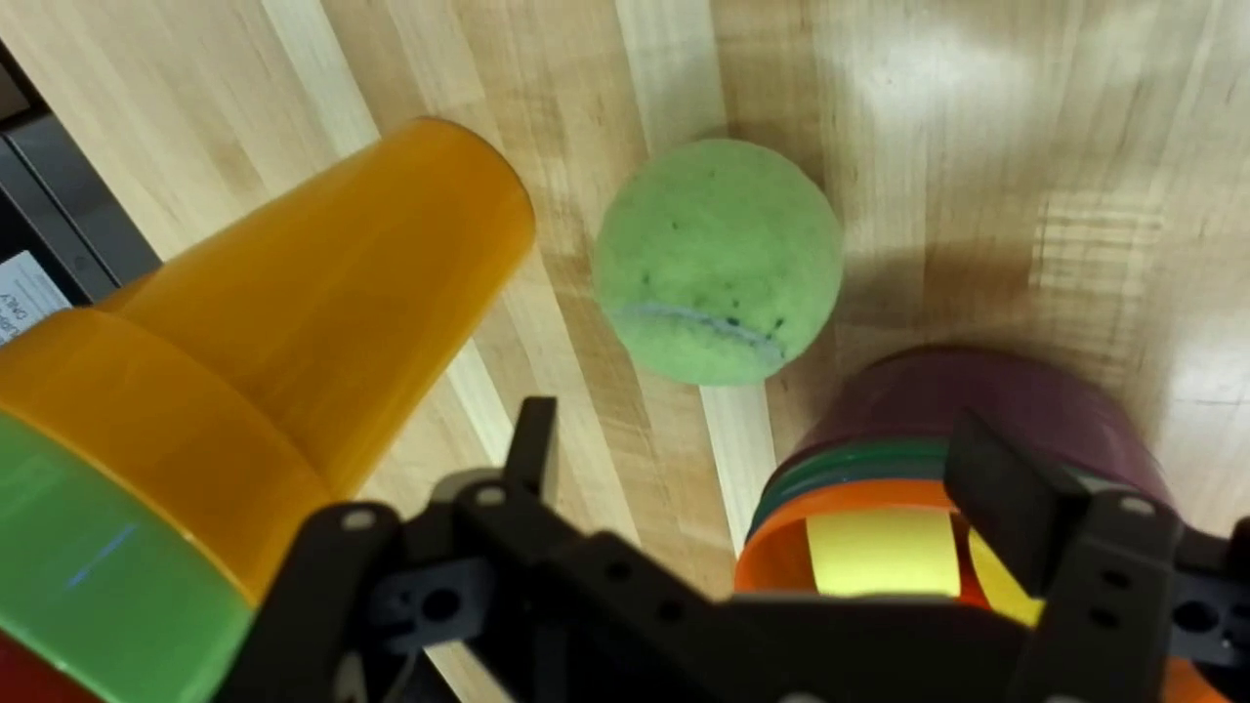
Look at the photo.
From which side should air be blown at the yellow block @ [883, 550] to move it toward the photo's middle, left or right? right
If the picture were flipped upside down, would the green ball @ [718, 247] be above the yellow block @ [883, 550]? no
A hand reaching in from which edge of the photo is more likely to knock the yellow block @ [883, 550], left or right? right
